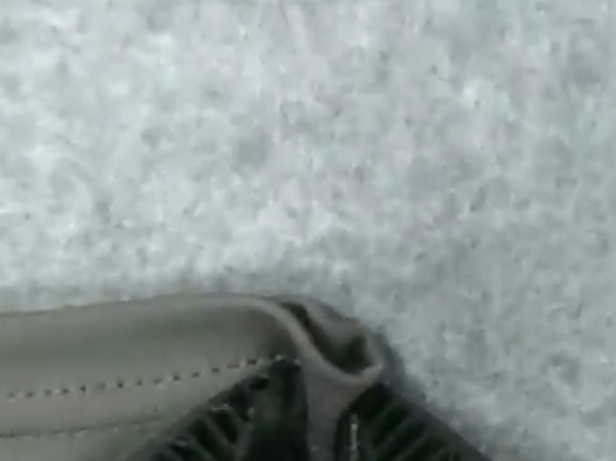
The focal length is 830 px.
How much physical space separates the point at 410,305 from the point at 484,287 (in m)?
0.010

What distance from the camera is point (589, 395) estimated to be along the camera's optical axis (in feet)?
0.364

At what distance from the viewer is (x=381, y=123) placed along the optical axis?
0.107 metres

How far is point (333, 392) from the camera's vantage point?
11.3 centimetres

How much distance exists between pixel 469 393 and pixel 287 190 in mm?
38

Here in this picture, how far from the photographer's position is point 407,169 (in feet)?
0.354

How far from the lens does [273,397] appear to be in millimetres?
112

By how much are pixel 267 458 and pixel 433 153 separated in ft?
0.151

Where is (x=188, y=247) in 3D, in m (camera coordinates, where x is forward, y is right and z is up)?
(0.114, -0.016, -0.002)

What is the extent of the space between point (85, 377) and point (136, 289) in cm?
1.5

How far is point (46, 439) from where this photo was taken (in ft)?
0.399

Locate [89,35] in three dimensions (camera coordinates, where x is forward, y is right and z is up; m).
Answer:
(0.110, -0.028, 0.025)

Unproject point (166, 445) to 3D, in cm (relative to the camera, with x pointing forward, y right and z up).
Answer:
(10.4, -1.8, -2.7)

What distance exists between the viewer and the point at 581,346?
0.360ft

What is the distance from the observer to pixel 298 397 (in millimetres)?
115

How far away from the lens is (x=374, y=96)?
107 mm

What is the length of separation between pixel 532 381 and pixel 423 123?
0.038 m
